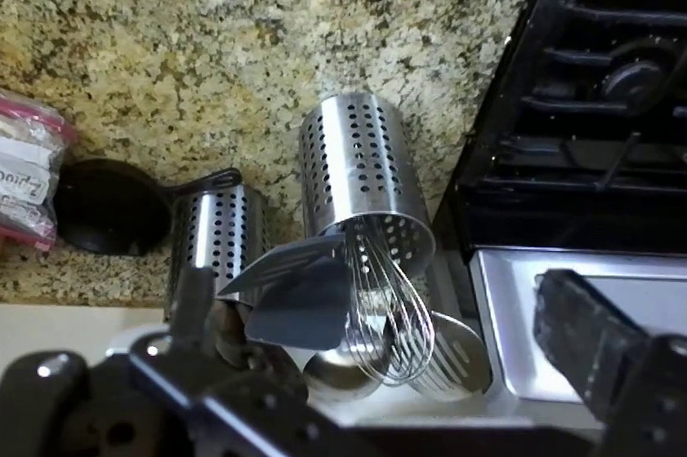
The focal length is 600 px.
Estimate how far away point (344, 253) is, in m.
0.529
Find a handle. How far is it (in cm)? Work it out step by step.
Pixel: (220, 179)
Endpoints: (168, 195), (241, 174)
Span in the image = sqrt((241 - 168)^2 + (195 - 174)^2) = 76 px
Physical span ≈ 9.4 cm
Depth = focal length * physical span / span in the image = 600 * 9.4 / 76 = 74.2 cm
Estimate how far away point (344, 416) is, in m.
0.665
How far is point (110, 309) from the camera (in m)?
0.764
